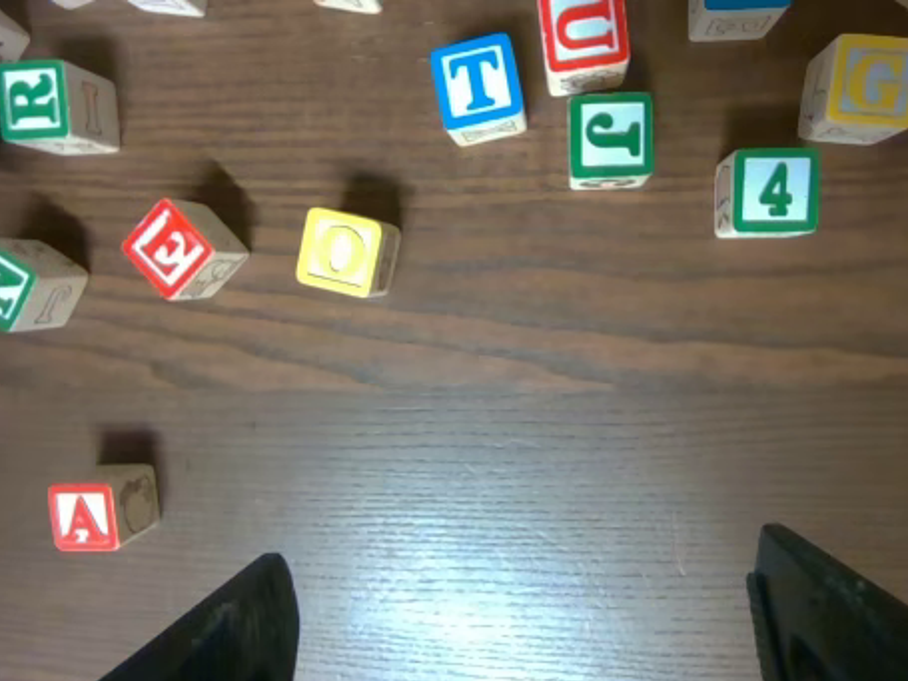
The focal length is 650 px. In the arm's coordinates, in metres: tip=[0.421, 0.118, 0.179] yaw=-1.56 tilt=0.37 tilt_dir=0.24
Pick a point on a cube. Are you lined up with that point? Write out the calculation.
Cube: at (184, 250)
Spot straight below the gripper: (545, 410)
Offset right in the picture ≈ -0.142 m
Offset up in the picture ≈ 0.066 m
Picture right, in the arm's axes = (cos(yaw), sin(yaw)) = (cos(-1.56), sin(-1.56)) = (0.011, -1.000)
Picture up, in the arm's axes = (-sin(yaw), cos(yaw)) = (1.000, 0.011)
Move = offset right × picture right + offset up × picture up = -0.142 × (0.011, -1.000) + 0.066 × (1.000, 0.011) = (0.064, 0.143) m
Target = tip + move = (0.421, 0.118) + (0.064, 0.143) = (0.485, 0.261) m
Distance to move = √(0.064² + 0.143²) = 0.157 m
Lined up (within 0.02 m)? 0.157 ≥ 0.02, so no
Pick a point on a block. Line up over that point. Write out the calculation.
Block: at (473, 66)
Spot straight below the gripper: (545, 410)
Offset right in the picture ≈ -0.027 m
Offset up in the picture ≈ 0.131 m
Picture right, in the arm's axes = (cos(yaw), sin(yaw)) = (cos(-1.56), sin(-1.56)) = (0.011, -1.000)
Picture up, in the arm's axes = (-sin(yaw), cos(yaw)) = (1.000, 0.011)
Move = offset right × picture right + offset up × picture up = -0.027 × (0.011, -1.000) + 0.131 × (1.000, 0.011) = (0.131, 0.028) m
Target = tip + move = (0.421, 0.118) + (0.131, 0.028) = (0.552, 0.146) m
Distance to move = √(0.131² + 0.028²) = 0.134 m
Lined up before moving (within 0.02 m)? 0.134 ≥ 0.02, so no
